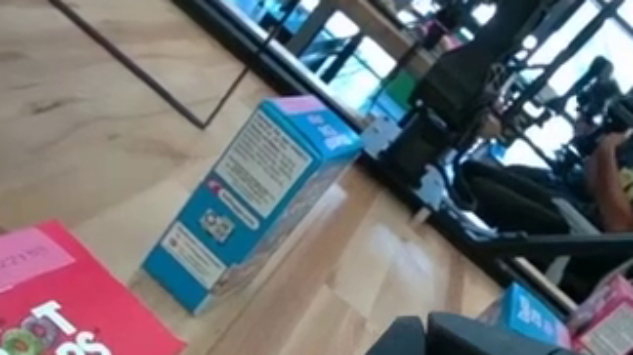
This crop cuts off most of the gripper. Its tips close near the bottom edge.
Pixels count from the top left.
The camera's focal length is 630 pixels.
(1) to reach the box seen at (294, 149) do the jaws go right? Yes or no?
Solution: No.
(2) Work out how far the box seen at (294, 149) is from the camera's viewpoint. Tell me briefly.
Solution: About 0.308 m.
